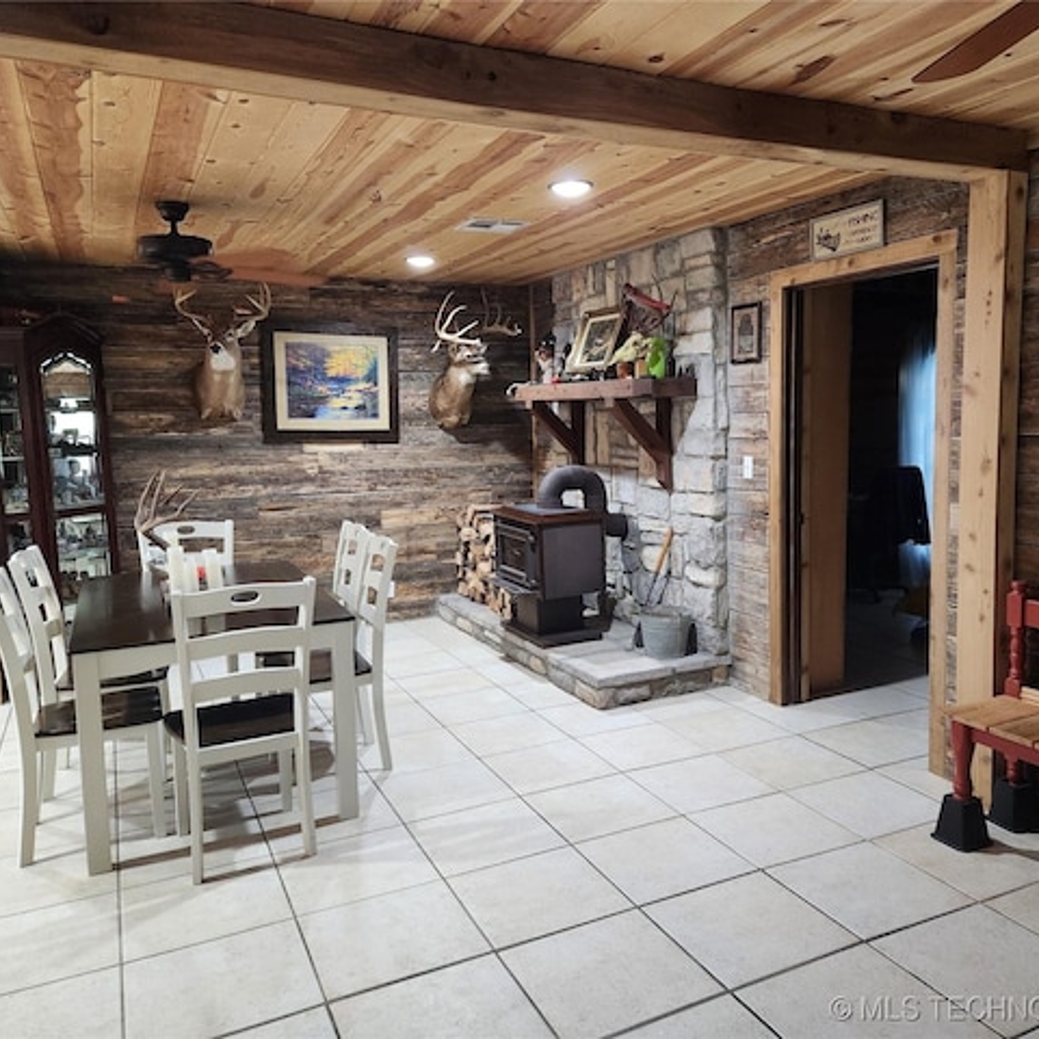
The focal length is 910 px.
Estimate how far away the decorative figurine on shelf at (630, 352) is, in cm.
495.7
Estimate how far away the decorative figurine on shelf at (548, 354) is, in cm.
590.2
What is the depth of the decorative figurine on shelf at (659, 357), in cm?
480.5
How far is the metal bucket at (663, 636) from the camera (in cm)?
475.0
